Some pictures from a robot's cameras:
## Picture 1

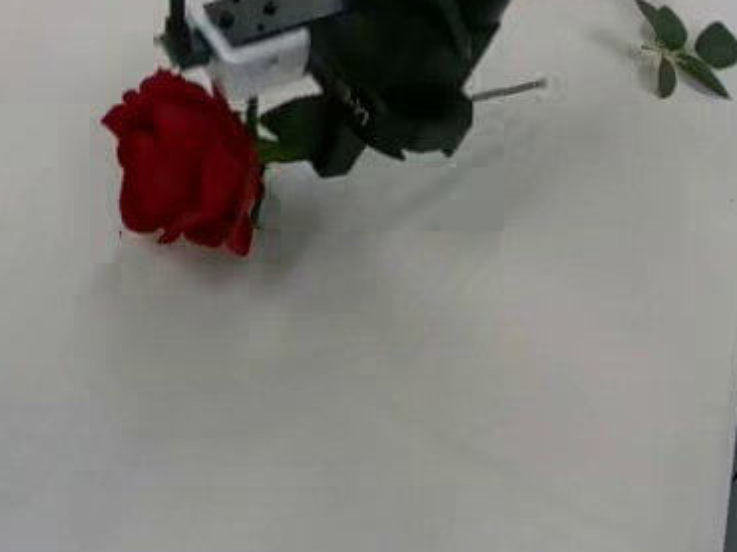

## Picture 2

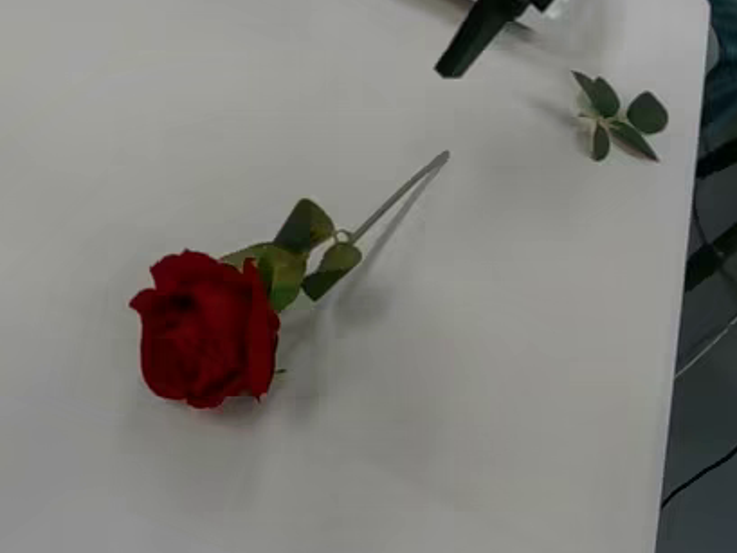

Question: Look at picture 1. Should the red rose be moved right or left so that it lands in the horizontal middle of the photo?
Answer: right

